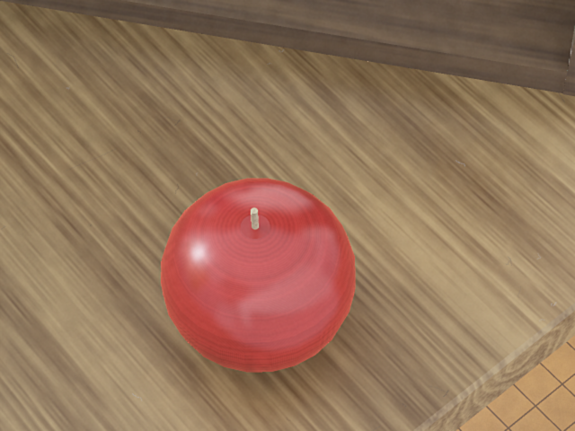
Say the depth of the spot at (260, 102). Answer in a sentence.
The spot at (260, 102) lies at roughly 0.661 m from the camera.
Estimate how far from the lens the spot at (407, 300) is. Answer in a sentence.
The spot at (407, 300) has a depth from the camera of 0.606 m.
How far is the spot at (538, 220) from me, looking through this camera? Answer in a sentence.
The distance between the camera and the spot at (538, 220) comes out to 0.626 m.
